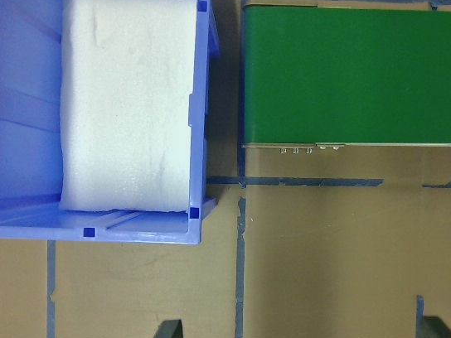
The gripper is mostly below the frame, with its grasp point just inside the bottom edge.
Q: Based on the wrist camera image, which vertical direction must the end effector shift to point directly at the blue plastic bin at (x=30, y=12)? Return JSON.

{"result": "up"}

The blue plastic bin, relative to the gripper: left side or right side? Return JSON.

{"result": "left"}

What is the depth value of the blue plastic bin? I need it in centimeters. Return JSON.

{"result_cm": 39.0}

